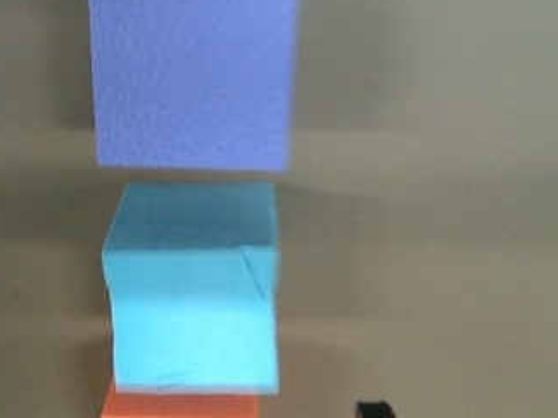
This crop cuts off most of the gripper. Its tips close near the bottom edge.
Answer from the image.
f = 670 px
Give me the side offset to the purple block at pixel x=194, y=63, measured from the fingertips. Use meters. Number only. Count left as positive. -0.009
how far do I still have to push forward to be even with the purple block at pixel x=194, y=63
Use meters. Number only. 0.045
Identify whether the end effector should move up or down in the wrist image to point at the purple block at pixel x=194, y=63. up
